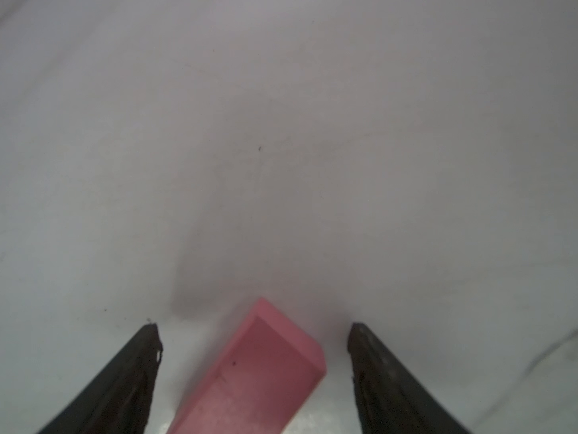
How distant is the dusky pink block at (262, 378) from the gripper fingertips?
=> Roughly 1.0 cm.
